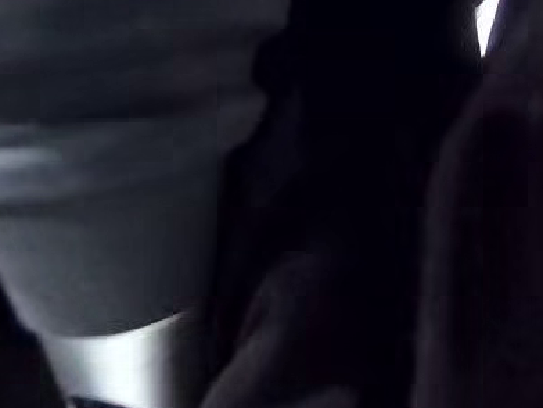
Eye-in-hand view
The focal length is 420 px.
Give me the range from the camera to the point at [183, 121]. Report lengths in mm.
About 58 mm from the camera.

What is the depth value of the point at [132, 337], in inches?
Around 3.4 in.

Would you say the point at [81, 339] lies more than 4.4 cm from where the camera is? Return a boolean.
true

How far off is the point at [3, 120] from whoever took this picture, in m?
It's about 0.051 m away.

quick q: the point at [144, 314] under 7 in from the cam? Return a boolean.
true

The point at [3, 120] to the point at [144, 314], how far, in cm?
The distance is about 4.4 cm.

